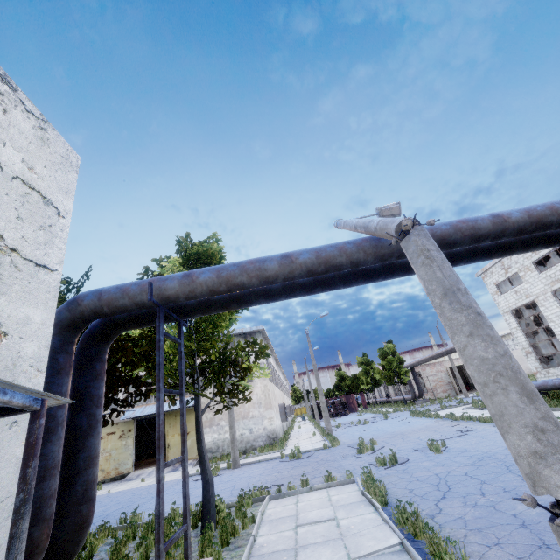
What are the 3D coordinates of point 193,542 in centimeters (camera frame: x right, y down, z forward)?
(-224, 681, 728)

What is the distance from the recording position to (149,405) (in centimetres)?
2448

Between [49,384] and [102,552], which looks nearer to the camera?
[49,384]

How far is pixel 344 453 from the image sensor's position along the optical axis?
589 inches

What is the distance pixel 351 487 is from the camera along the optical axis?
9078 mm

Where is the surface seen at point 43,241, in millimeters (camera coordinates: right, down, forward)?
(-3708, -610, 4387)

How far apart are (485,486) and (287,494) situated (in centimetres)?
585

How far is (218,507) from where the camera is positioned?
29.1 feet

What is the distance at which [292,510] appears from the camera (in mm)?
8102

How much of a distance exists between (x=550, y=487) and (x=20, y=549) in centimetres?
382

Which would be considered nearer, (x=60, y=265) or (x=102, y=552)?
(x=60, y=265)

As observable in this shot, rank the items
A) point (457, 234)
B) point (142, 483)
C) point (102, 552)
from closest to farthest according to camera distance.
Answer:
point (457, 234) < point (102, 552) < point (142, 483)

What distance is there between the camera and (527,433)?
243 centimetres

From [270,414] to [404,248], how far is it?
2347 centimetres

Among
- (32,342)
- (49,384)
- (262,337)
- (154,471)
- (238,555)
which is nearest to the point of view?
(32,342)

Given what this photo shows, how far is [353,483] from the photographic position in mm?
9484

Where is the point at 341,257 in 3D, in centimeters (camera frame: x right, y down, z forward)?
(115, -41, 520)

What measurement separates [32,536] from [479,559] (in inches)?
259

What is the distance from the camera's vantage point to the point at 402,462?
10.8 m

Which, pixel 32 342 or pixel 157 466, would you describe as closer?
pixel 32 342

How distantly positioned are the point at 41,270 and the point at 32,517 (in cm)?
347

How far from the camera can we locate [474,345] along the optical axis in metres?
2.90

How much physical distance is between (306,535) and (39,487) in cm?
548
